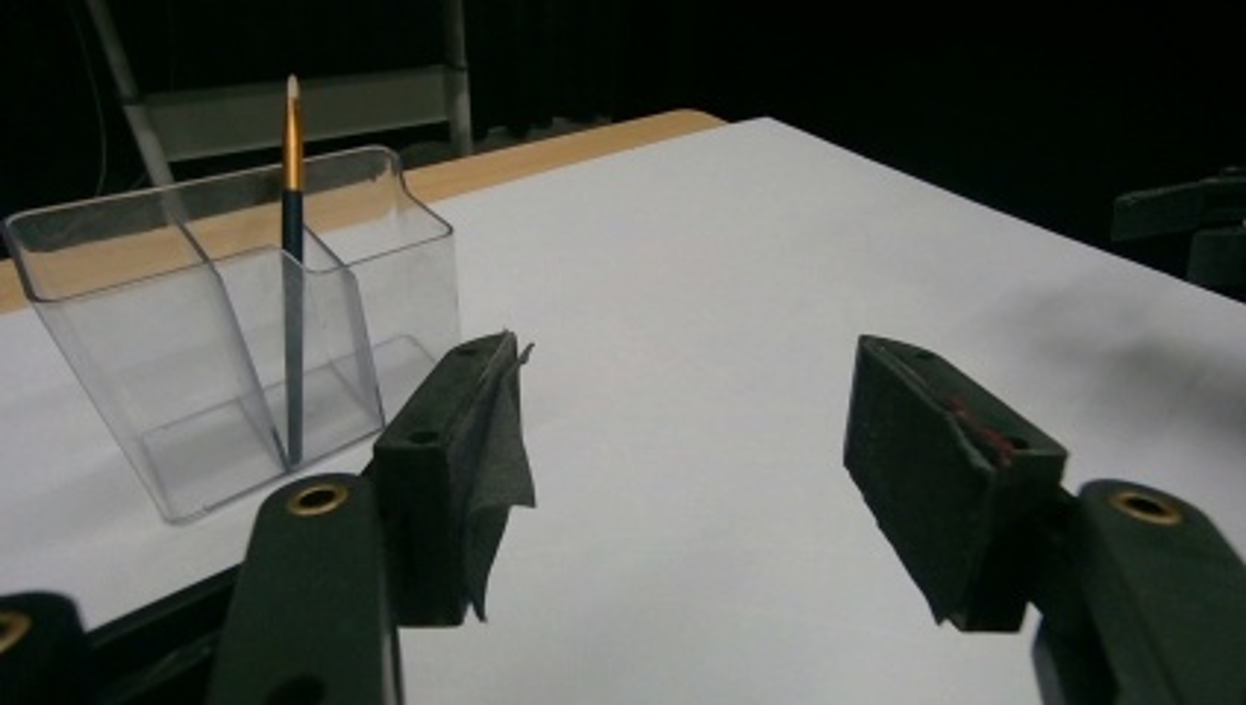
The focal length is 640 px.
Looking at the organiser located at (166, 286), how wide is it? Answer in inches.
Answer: 5.1 inches.
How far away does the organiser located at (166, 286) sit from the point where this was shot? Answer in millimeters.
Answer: 188 millimeters.
